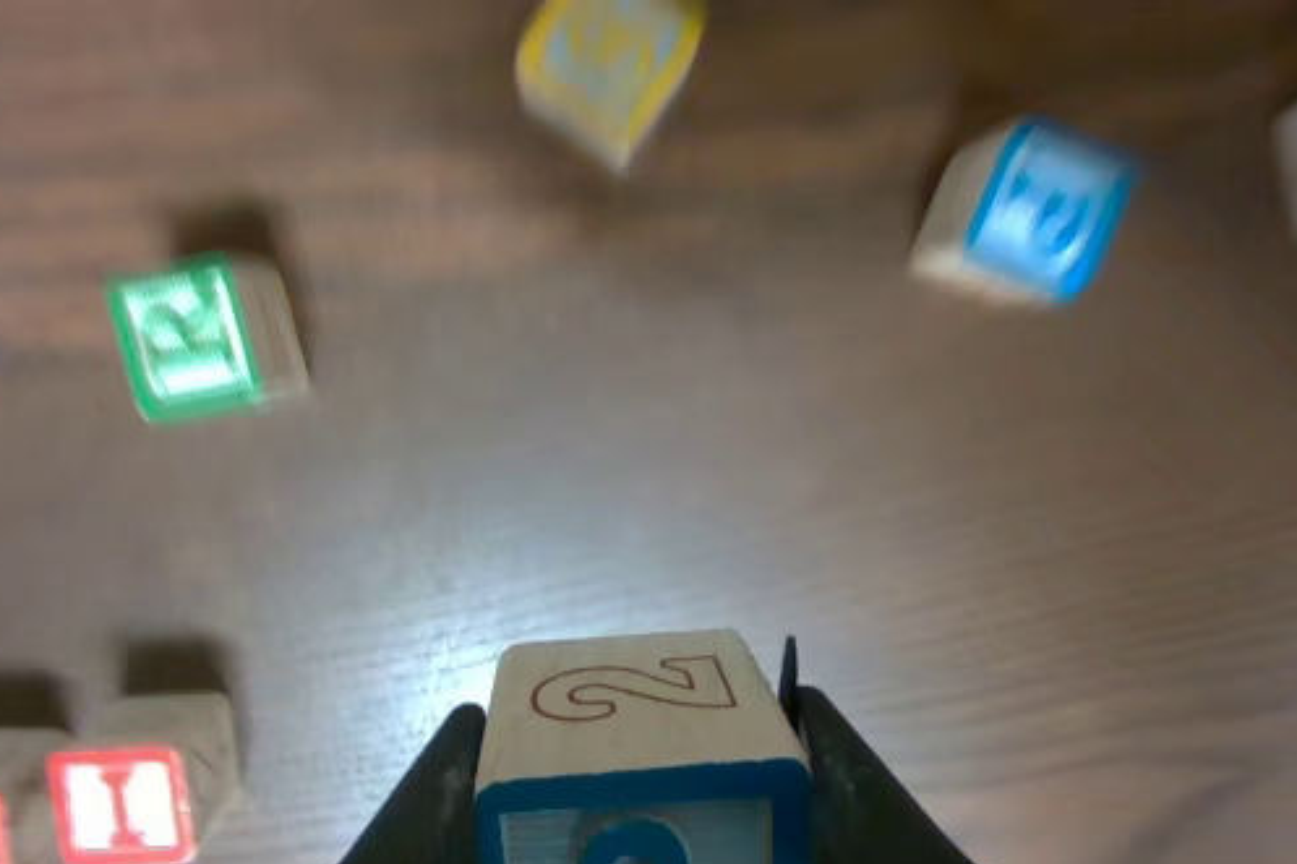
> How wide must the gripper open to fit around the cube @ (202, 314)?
3.8 cm
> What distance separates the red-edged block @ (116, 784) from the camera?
20.0 cm
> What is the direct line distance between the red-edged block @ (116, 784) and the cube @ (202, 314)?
11.4 cm
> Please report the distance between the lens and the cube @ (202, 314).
18.3 cm
